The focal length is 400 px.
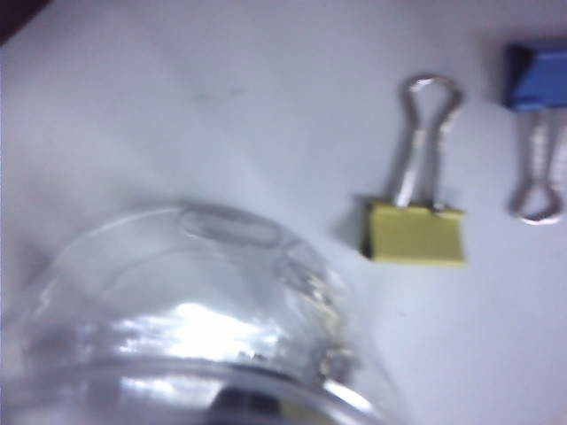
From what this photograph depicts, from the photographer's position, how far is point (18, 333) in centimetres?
11.1

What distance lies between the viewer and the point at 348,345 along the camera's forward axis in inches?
4.85

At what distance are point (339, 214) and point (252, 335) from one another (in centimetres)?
4.3

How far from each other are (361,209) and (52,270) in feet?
0.275

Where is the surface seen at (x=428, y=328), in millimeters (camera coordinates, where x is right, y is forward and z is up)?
(43, 127, -36)

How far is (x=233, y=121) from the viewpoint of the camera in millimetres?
99

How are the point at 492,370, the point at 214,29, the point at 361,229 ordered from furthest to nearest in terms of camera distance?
the point at 492,370
the point at 361,229
the point at 214,29

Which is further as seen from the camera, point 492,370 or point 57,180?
point 492,370

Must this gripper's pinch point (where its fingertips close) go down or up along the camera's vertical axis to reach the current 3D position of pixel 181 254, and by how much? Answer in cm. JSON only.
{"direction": "up", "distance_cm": 2.7}

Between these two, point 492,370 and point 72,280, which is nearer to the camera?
point 72,280

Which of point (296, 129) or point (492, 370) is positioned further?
point (492, 370)

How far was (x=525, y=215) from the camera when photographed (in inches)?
4.57

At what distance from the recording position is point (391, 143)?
10.5 centimetres

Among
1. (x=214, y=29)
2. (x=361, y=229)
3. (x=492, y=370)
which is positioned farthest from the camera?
(x=492, y=370)

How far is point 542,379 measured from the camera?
139 millimetres

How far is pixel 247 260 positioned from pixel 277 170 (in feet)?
0.087

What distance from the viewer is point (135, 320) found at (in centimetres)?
11.4

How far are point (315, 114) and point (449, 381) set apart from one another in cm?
9.9

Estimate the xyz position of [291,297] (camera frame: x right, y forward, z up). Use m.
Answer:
(0.000, 0.116, -0.024)

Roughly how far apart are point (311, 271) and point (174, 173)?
0.046m

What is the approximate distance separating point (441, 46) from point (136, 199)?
0.085 meters

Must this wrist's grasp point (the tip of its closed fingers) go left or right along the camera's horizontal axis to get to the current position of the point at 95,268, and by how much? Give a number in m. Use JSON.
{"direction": "left", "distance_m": 0.043}

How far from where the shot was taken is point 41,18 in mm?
87

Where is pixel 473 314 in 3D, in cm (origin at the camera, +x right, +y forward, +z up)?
(5.7, 12.7, -3.2)

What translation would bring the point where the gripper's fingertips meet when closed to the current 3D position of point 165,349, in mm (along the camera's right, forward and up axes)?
(-27, 22, -1)

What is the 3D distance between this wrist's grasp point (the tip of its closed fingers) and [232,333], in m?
0.023

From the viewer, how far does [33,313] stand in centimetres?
11.0
